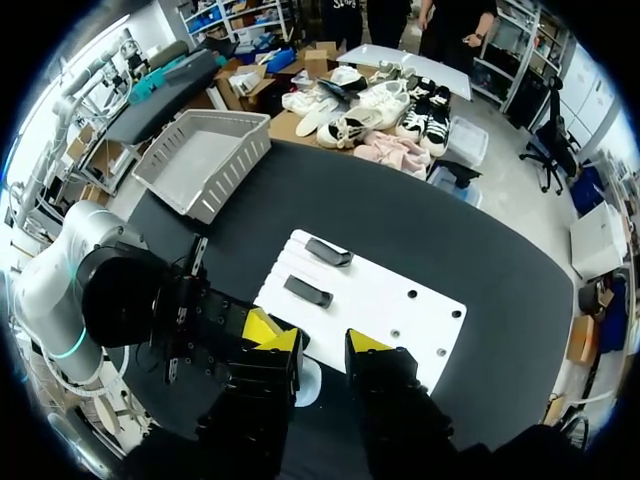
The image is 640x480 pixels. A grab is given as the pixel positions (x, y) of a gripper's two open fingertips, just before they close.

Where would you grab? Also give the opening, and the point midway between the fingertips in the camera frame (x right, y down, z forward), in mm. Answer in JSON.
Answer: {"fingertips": [[322, 269], [336, 244]], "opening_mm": 43, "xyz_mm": [7, 8, 301]}

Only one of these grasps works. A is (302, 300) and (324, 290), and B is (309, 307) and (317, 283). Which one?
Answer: B

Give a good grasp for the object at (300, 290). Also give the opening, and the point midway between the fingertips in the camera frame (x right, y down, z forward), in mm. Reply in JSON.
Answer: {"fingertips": [[303, 307], [317, 280]], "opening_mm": 42, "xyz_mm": [-19, 59, 288]}

